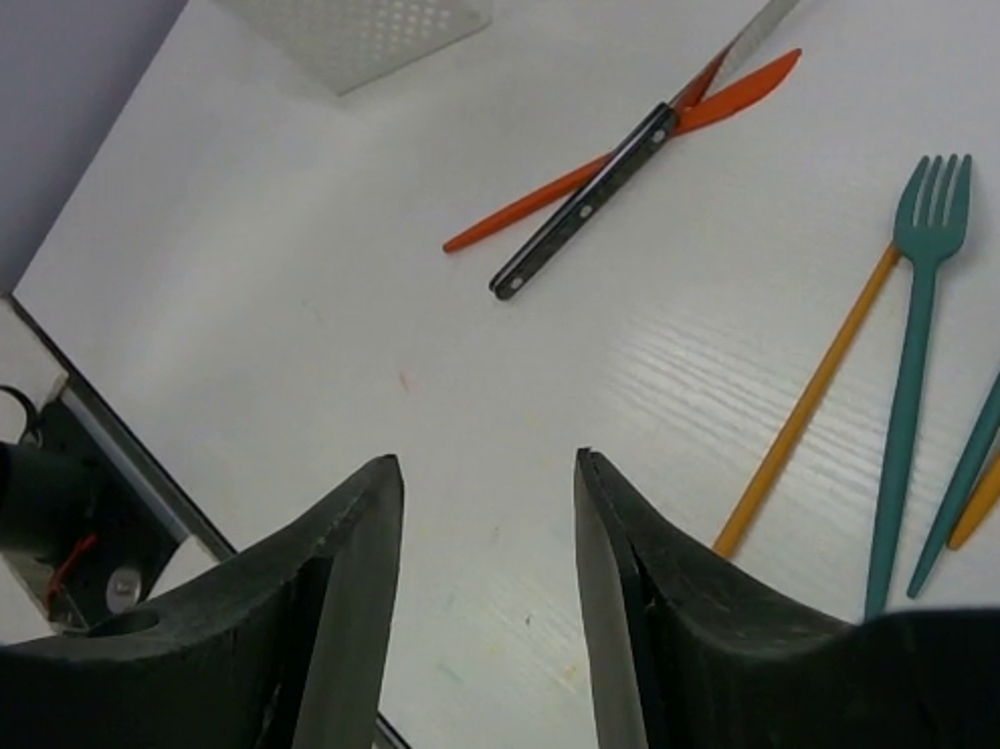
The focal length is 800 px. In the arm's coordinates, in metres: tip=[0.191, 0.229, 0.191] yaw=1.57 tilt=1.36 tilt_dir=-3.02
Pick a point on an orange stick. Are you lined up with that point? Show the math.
Orange stick: pixel (756, 85)
Spot straight below the gripper: (751, 602)
Gap right in the image ≈ 0.036 m
Gap up in the image ≈ 0.212 m
Image right, in the arm's axes = (cos(yaw), sin(yaw)) = (cos(1.57), sin(1.57)) = (0.001, 1.000)
Image up, in the arm's axes = (-sin(yaw), cos(yaw)) = (-1.000, 0.001)
Move = gap right × image right + gap up × image up = 0.036 × (0.001, 1.000) + 0.212 × (-1.000, 0.001) = (-0.212, 0.036) m
Target = tip + move = (0.191, 0.229) + (-0.212, 0.036) = (-0.021, 0.265) m
Length of the move = √((-0.212)² + 0.036²) = 0.215 m
Lined up (within 0.02 m)? 0.215 ≥ 0.02, so no
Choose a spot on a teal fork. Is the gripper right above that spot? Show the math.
Teal fork: pixel (930, 223)
Spot straight below the gripper: (751, 602)
Gap right in the image ≈ 0.085 m
Gap up in the image ≈ 0.118 m
Image right, in the arm's axes = (cos(yaw), sin(yaw)) = (cos(1.57), sin(1.57)) = (0.001, 1.000)
Image up, in the arm's axes = (-sin(yaw), cos(yaw)) = (-1.000, 0.001)
Move = gap right × image right + gap up × image up = 0.085 × (0.001, 1.000) + 0.118 × (-1.000, 0.001) = (-0.118, 0.085) m
Target = tip + move = (0.191, 0.229) + (-0.118, 0.085) = (0.073, 0.314) m
Length of the move = √((-0.118)² + 0.085²) = 0.145 m
Lined up (within 0.02 m)? 0.145 ≥ 0.02, so no
